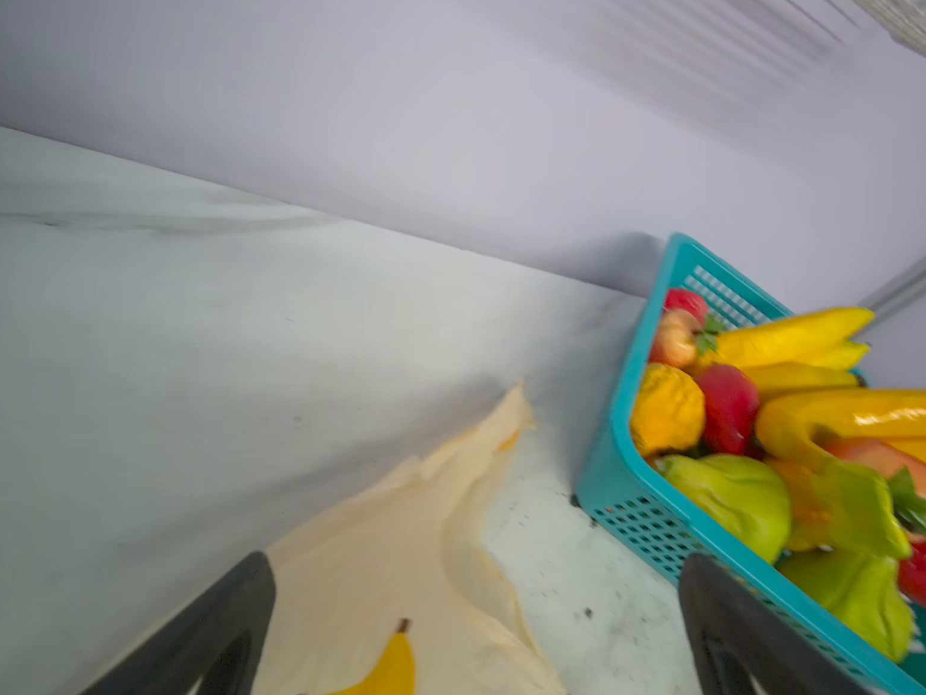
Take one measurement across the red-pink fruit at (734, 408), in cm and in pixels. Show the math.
Physical size ~ 4.0 cm
Opposite edges: (706, 412), (759, 405)
Size in pixels = sqrt((759 - 706)**2 + (412 - 405)**2) = 53 px
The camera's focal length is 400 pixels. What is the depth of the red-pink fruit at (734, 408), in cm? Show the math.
Distance = focal length * physical size / size in pixels = 400 * 4.0 / 53 = 30.2 cm
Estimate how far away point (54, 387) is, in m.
0.23
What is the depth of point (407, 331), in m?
0.36
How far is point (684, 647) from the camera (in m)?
0.29
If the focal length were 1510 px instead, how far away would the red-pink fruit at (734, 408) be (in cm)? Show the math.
Distance = focal length * physical size / size in pixels = 1510 * 4.0 / 53 = 114.0 cm
